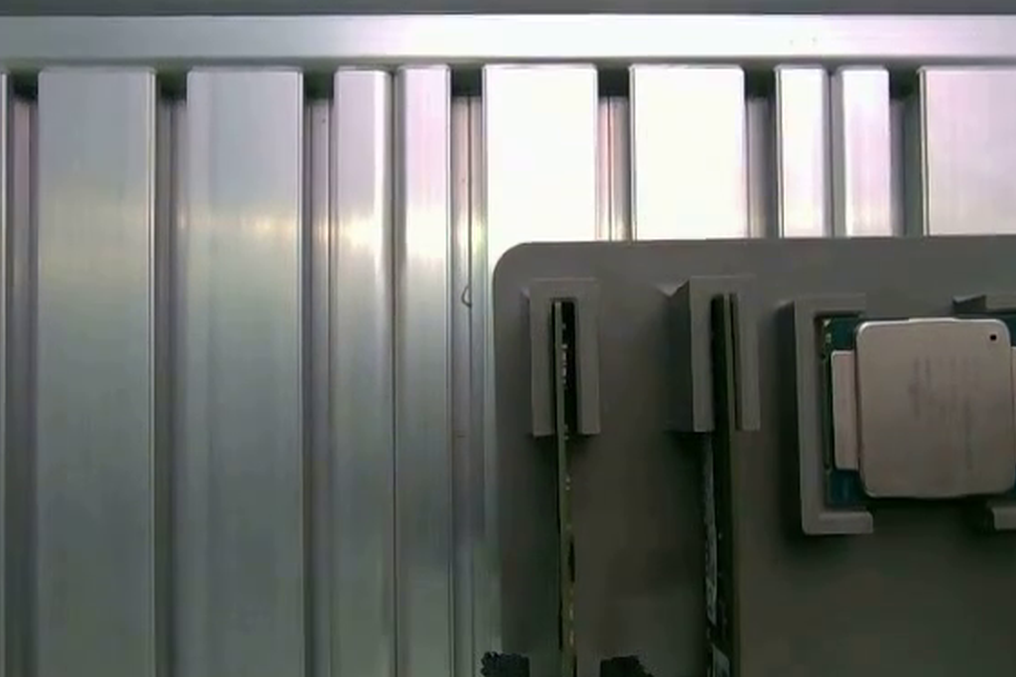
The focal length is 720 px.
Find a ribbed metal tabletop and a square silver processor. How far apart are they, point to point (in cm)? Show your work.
Ribbed metal tabletop: pixel (224, 423), depth ≈ 18.8 cm
Square silver processor: pixel (935, 409), depth ≈ 17.0 cm
Gap across the image ≈ 17.8 cm
Depth gap = 18.8 - 17.0 = 1.8 cm
Total distance = sqrt(gap across the image^2 + depth gap^2) = sqrt(17.8^2 + 1.8^2) = 17.9 cm
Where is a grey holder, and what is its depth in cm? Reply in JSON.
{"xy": [641, 565], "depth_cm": 18.2}
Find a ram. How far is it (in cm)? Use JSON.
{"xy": [568, 510], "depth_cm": 16.7}
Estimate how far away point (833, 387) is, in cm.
17.1
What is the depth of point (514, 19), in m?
0.19
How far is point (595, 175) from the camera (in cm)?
19.2
